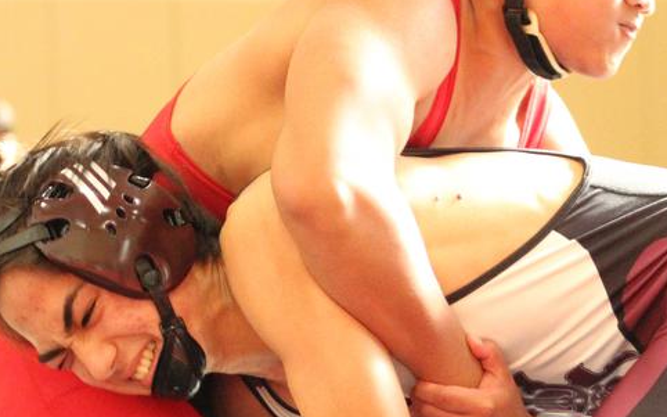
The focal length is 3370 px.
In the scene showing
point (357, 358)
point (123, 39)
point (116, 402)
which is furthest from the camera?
point (123, 39)

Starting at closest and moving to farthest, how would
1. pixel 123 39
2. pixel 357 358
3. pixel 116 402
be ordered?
pixel 357 358 → pixel 116 402 → pixel 123 39

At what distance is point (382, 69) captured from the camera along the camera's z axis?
4.19 meters

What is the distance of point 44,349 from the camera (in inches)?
174

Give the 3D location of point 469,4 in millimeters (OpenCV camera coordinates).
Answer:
(194, -290, 4797)

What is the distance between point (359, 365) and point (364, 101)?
41 cm

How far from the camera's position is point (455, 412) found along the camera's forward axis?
4111mm

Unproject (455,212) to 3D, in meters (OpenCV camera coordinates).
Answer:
(0.15, 0.01, 4.09)

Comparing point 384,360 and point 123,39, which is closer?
point 384,360

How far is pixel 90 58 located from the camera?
59.5 ft

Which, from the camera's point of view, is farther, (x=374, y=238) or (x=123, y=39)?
(x=123, y=39)

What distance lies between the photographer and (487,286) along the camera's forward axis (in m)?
4.08

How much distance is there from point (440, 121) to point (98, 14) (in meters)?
13.6

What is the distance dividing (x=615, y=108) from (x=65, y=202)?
15.4 m

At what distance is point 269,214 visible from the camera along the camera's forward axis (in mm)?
4071

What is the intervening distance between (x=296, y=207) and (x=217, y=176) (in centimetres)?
91

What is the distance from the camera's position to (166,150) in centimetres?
483

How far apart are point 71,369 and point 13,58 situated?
13.5 metres

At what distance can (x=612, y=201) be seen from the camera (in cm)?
415

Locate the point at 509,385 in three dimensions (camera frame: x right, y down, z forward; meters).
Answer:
(0.22, 0.22, 4.17)

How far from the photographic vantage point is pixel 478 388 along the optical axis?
4.12 m

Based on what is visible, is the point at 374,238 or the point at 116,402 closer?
the point at 374,238

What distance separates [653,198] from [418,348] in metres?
0.40
